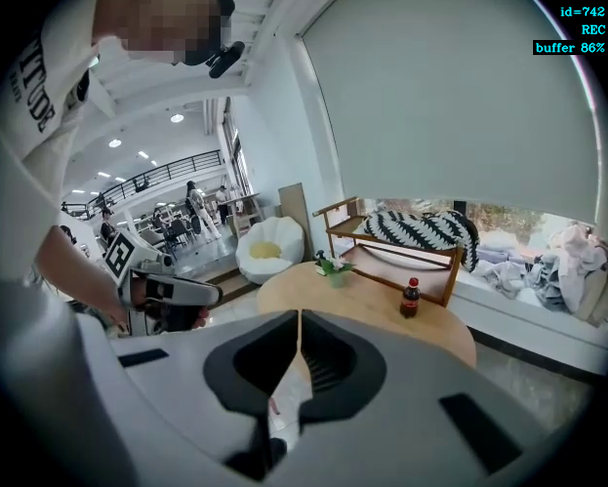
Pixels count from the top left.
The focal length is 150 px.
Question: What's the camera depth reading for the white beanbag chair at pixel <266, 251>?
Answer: around 1.72 m

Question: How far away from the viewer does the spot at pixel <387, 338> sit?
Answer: around 0.06 m

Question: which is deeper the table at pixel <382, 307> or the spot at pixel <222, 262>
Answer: the spot at pixel <222, 262>

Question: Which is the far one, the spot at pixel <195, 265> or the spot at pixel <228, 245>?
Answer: the spot at pixel <228, 245>

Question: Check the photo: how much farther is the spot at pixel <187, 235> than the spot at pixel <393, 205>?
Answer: around 2.76 m

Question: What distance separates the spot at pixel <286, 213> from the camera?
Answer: around 1.99 m

